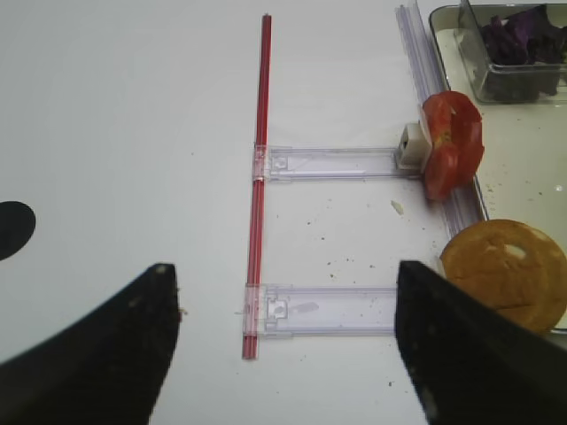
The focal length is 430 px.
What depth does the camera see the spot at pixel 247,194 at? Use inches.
15.1

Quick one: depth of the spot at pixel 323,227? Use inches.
14.4

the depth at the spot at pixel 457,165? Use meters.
0.335

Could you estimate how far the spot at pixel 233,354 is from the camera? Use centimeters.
31.0

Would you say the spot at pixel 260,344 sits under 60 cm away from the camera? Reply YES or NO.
YES

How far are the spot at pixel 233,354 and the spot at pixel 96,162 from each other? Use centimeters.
22.0

